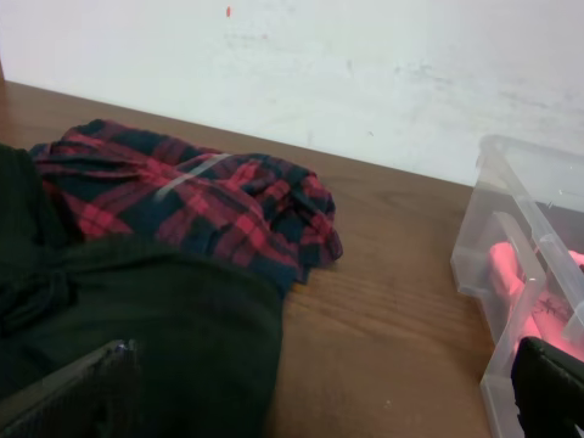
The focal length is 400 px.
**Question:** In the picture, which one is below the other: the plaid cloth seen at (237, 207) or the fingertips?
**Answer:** The fingertips.

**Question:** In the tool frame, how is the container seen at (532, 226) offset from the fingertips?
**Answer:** 13.6 centimetres to the right / 4.1 centimetres down / 15.1 centimetres forward.

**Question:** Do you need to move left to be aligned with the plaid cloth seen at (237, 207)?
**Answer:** Yep.

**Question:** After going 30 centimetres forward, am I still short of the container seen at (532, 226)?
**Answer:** Nope.

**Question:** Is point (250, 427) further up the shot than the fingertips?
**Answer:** Nope.

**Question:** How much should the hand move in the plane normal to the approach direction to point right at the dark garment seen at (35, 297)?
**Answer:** 15.0 centimetres to the left / 5.7 centimetres down.

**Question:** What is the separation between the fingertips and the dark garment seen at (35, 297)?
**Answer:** Approx. 18.9 centimetres.

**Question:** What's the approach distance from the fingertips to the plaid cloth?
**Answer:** Approx. 21.7 centimetres.

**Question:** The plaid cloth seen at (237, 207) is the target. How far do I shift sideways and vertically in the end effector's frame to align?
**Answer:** 6.4 centimetres to the left / 5.8 centimetres down.

